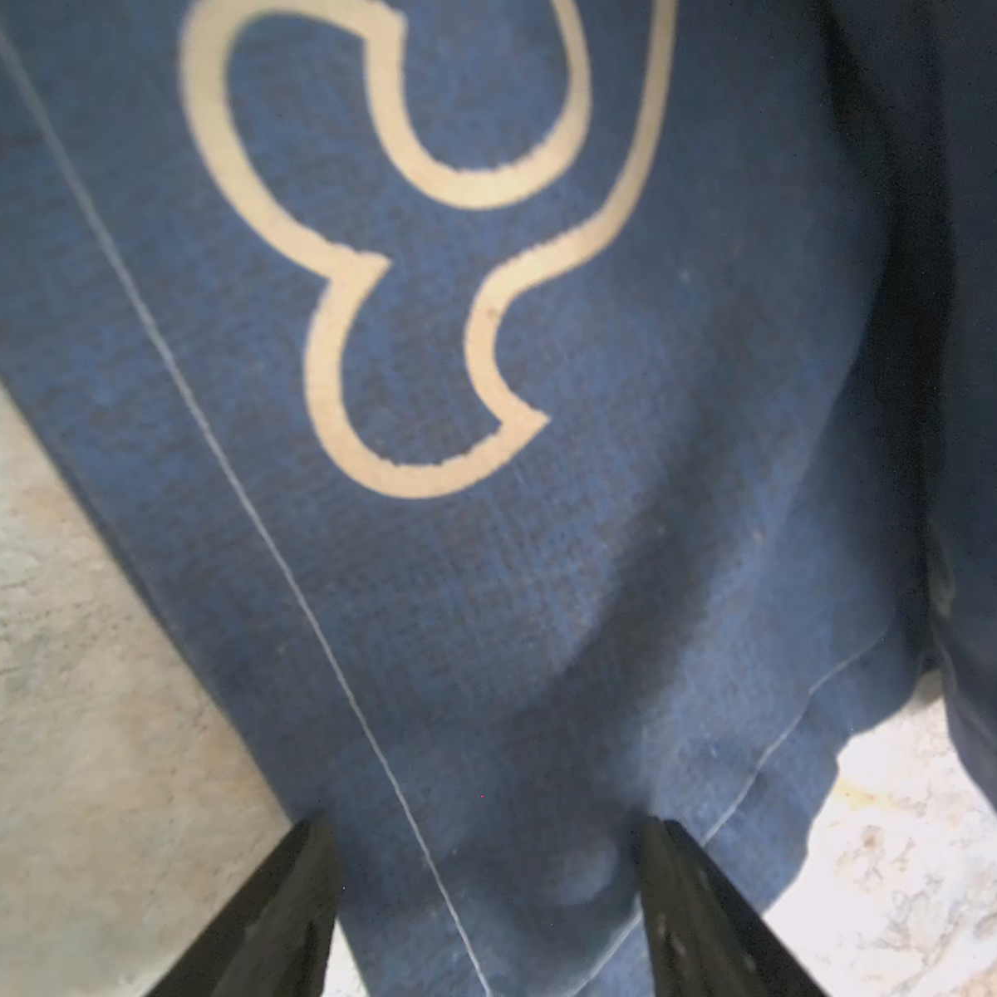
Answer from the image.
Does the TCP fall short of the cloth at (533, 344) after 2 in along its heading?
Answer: No
